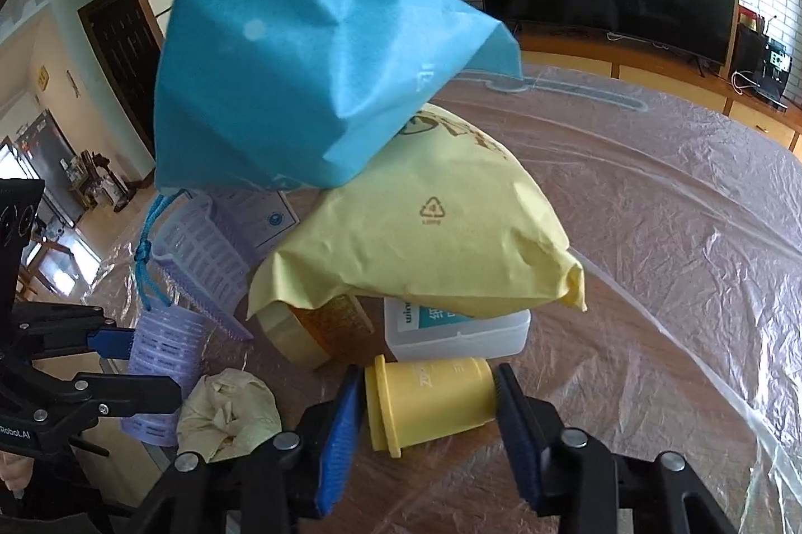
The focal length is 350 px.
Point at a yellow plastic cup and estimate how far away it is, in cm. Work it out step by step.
Location: (431, 403)
Edge pixels: (366, 411), (494, 383)
Apparent span = sqrt((494 - 366)^2 + (411 - 383)^2) = 131 px
True span: about 4.1 cm
Depth = focal length * true span / apparent span = 350 * 4.1 / 131 = 11.0 cm
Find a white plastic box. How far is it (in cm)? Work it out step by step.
Location: (459, 330)
Edge pixels: (384, 328), (526, 341)
Apparent span = sqrt((526 - 384)^2 + (341 - 328)^2) = 143 px
True span: about 4.9 cm
Depth = focal length * true span / apparent span = 350 * 4.9 / 143 = 12.0 cm
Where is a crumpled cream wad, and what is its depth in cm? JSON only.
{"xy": [230, 414], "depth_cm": 11.1}
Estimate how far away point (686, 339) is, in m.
0.118
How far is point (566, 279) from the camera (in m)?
0.077
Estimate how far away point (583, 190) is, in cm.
17.5
